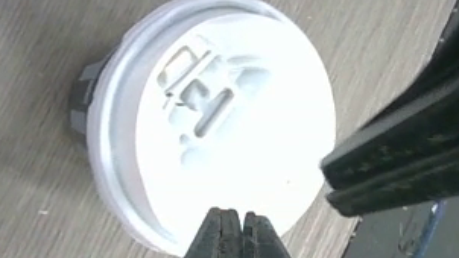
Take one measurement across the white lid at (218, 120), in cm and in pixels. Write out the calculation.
Physical size ~ 8.2 cm
Endpoints: (90, 147), (331, 97)
Size in pixels = sqrt((331 - 90)**2 + (147 - 97)**2) = 246 px
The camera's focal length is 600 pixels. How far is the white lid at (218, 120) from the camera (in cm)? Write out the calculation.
Depth = focal length * physical size / size in pixels = 600 * 8.2 / 246 = 20.0 cm
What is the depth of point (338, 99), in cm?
34.5
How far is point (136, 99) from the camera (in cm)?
17.2
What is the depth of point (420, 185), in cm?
12.2
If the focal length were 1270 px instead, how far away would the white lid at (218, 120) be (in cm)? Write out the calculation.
Depth = focal length * physical size / size in pixels = 1270 * 8.2 / 246 = 42.3 cm
